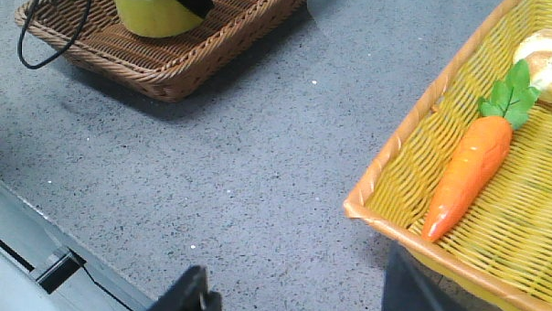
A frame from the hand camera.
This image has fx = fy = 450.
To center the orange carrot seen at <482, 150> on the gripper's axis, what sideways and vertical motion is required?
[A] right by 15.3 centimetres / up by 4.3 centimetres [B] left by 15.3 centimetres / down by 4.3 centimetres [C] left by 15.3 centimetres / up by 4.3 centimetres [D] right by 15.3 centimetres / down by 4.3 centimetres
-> D
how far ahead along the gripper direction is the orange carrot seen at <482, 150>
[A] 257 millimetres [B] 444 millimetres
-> A
